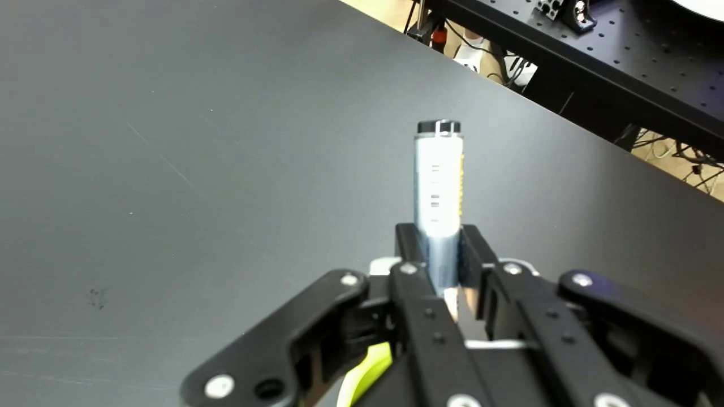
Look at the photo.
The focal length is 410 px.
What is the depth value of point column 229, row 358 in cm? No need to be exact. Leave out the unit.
9

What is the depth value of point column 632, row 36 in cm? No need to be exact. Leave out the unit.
46

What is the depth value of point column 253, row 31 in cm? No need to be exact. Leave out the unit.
49

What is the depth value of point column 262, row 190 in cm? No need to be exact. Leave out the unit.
38

